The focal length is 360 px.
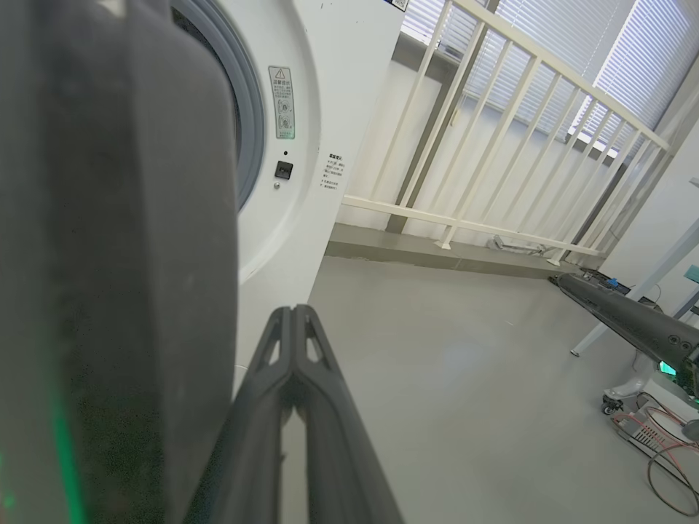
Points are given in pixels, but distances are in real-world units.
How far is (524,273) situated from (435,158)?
0.997 meters

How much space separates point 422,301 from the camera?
137.2 cm

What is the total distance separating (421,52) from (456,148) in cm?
44.2

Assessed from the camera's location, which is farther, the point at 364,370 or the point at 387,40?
the point at 364,370

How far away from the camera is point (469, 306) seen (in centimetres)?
147.3

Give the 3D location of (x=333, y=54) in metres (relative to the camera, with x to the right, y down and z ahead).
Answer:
(-0.019, -0.231, 0.398)

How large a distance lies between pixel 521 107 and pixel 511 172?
31.5 cm

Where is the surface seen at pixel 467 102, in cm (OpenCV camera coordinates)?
(45.5, -62.7, 146.9)

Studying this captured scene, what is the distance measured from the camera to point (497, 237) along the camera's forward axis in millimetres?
2022

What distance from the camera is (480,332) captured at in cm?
129.9

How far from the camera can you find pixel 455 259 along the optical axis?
1.789 m

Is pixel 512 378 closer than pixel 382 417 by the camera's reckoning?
No

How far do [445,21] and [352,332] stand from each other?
104.5 cm

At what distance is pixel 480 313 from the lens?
1.458m

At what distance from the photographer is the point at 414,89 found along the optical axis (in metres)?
1.281

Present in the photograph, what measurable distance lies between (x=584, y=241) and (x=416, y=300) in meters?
1.700

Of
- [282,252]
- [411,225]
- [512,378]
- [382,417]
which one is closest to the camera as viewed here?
[282,252]

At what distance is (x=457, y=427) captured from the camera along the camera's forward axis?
2.721ft

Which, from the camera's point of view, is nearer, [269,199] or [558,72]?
[269,199]

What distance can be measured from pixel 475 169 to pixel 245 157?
4.809 feet

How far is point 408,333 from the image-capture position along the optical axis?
112.1 cm

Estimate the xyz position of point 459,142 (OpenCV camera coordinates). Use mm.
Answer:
(448, -497, 1561)

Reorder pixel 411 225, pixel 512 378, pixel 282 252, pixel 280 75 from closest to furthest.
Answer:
pixel 280 75, pixel 282 252, pixel 512 378, pixel 411 225
